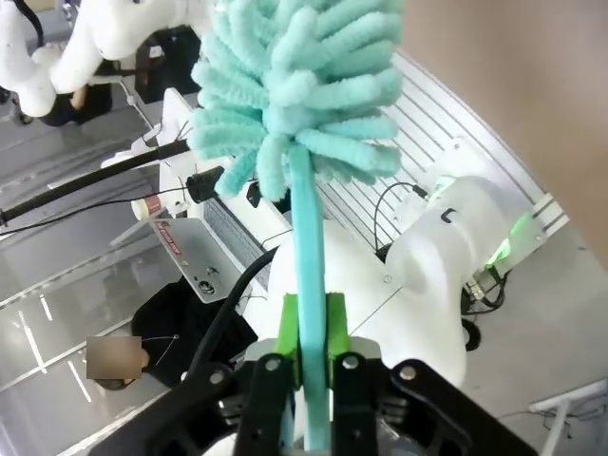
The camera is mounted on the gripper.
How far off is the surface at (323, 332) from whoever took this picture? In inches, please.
Maybe 4.6 in.

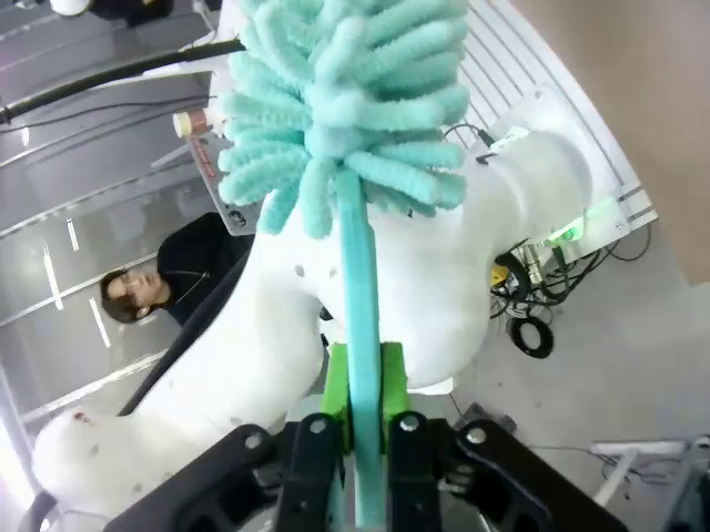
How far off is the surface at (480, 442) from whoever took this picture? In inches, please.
Maybe 3.6 in.

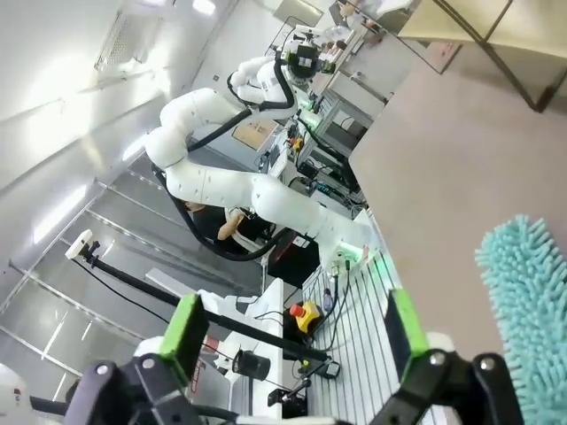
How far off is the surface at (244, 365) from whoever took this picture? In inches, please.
Maybe 36.6 in.

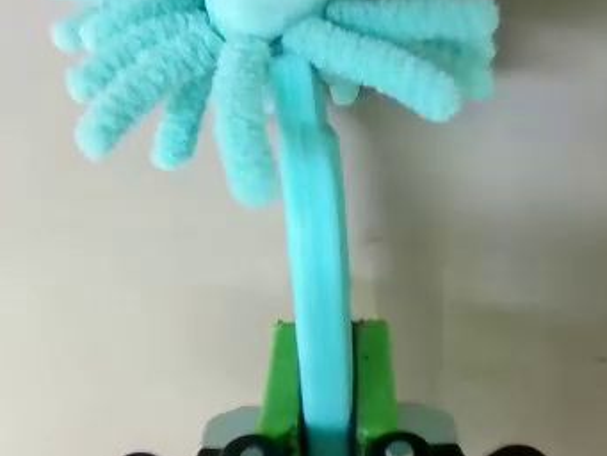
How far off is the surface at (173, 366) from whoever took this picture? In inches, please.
Maybe 8.0 in.

